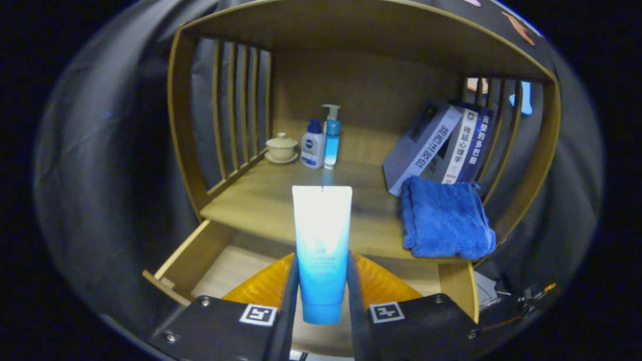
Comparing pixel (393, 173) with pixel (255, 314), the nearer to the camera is pixel (255, 314).
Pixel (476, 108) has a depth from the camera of 27.0 centimetres.
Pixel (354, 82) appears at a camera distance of 44.0 centimetres.
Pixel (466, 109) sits 27.4 centimetres from the camera.
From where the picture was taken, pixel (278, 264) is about 11.7 centimetres away.
